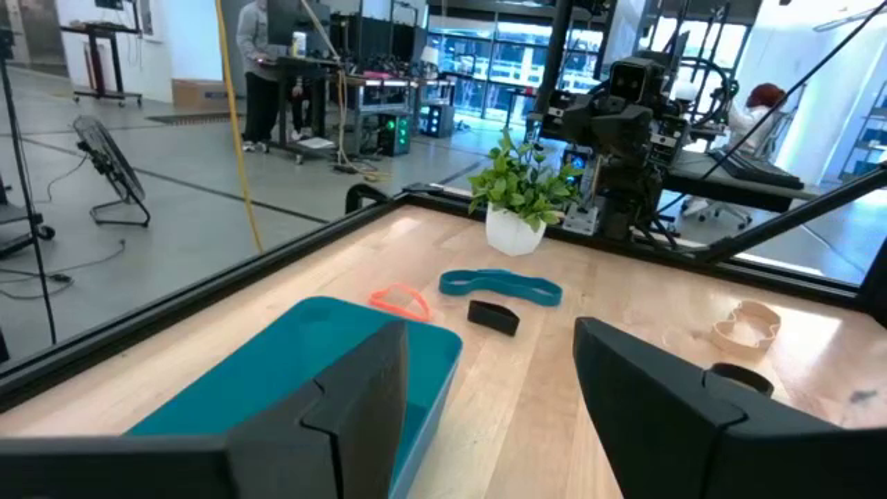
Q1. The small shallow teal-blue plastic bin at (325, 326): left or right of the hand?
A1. left

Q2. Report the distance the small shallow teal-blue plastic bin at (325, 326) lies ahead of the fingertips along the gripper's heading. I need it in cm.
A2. Around 20.4 cm to go.

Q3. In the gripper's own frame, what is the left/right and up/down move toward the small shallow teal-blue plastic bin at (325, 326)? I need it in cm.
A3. Shift 10.4 cm left and 11.2 cm down.

